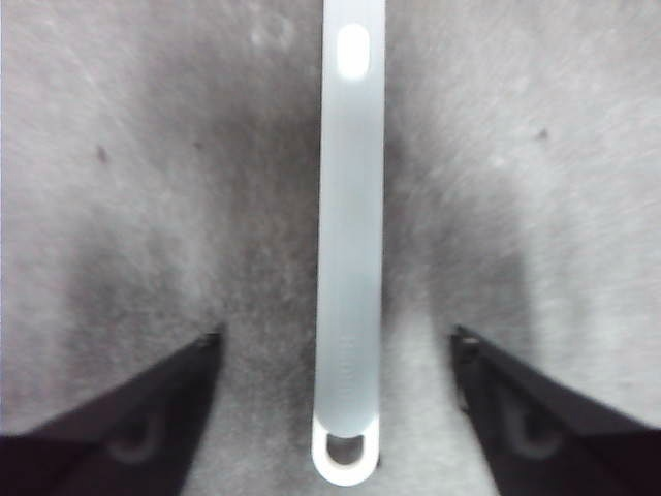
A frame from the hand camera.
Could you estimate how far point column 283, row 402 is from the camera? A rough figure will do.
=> 5 inches
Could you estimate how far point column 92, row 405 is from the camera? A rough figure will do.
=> 4 inches
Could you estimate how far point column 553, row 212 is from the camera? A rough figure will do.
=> 6 inches
